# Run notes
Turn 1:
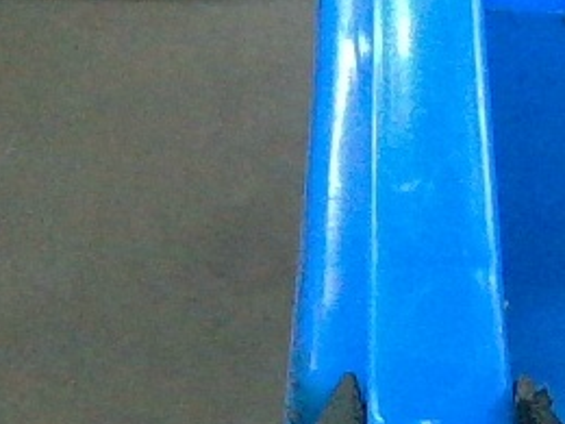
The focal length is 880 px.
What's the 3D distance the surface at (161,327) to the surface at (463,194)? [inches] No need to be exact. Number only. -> 18
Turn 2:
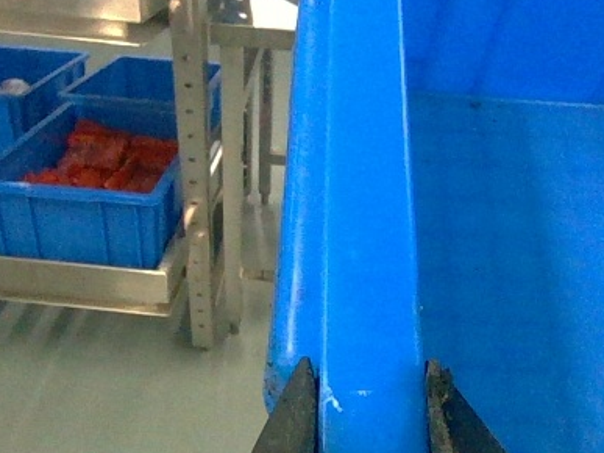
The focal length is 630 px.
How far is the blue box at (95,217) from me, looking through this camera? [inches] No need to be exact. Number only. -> 45
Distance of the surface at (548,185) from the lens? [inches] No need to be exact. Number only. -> 12
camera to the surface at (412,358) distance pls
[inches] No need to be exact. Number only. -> 3
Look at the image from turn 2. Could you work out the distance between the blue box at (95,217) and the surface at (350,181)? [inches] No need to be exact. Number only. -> 44
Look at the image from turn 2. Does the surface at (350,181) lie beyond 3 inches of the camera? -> yes
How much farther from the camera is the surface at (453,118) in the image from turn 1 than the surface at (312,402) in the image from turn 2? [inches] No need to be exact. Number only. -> 1
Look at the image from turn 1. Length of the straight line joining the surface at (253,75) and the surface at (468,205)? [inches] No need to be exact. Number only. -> 27
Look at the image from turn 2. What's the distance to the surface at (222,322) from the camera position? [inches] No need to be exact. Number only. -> 61
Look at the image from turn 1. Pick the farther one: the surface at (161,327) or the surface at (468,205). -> surface at (161,327)
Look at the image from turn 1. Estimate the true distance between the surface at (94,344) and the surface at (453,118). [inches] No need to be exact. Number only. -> 18
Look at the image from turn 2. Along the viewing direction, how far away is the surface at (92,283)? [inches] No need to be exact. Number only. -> 48
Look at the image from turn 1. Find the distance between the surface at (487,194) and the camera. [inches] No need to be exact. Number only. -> 4
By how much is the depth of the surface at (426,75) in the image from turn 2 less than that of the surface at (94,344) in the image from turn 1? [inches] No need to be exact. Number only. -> 8
